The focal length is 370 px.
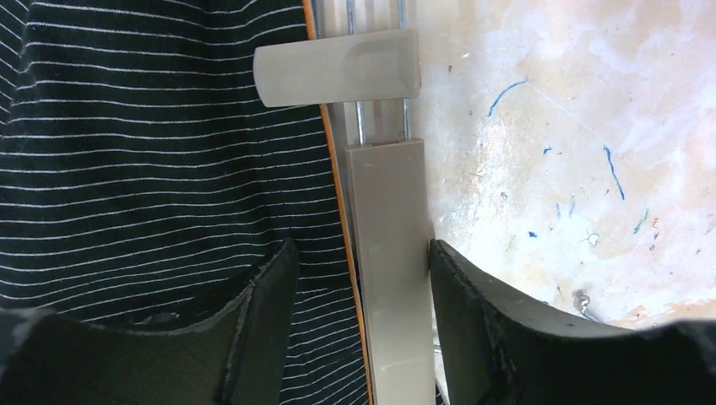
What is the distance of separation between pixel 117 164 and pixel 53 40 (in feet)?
0.126

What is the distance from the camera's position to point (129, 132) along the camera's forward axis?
0.384 feet

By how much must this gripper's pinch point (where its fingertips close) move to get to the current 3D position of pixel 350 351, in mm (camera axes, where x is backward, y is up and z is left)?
(-11, -46, 6)

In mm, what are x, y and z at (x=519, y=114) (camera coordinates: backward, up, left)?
(-137, 33, -59)

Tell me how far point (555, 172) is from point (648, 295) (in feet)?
0.245

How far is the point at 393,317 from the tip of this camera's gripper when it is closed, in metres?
0.032

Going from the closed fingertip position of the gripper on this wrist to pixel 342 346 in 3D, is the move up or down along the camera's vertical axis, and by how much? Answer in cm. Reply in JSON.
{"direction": "down", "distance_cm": 4.4}

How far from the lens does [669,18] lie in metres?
0.126

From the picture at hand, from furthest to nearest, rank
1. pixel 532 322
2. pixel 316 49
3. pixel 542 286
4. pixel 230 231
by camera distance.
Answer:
pixel 542 286, pixel 230 231, pixel 316 49, pixel 532 322

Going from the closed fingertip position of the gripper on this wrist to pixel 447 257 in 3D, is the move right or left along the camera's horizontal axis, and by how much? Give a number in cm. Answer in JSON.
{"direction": "right", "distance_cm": 2.8}

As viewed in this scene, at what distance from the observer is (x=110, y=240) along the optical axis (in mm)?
127

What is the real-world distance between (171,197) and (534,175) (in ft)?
0.450

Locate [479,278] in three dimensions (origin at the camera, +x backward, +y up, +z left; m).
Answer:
(-0.101, -0.021, -0.032)

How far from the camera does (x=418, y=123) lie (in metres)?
0.139

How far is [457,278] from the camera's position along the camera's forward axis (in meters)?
0.107

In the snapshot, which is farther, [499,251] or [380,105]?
[499,251]

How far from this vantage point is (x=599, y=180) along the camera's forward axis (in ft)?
0.474

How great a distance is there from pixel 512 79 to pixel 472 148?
0.029 m

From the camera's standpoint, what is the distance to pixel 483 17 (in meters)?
0.127

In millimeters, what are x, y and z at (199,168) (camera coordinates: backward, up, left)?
(-128, 12, 58)

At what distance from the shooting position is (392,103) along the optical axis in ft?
0.440

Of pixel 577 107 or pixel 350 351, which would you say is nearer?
pixel 577 107

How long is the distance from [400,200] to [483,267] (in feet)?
0.165

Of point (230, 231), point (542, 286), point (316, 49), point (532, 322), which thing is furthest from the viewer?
point (542, 286)

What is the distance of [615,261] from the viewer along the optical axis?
15.5 cm

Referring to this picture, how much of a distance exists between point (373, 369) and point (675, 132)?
0.153 meters
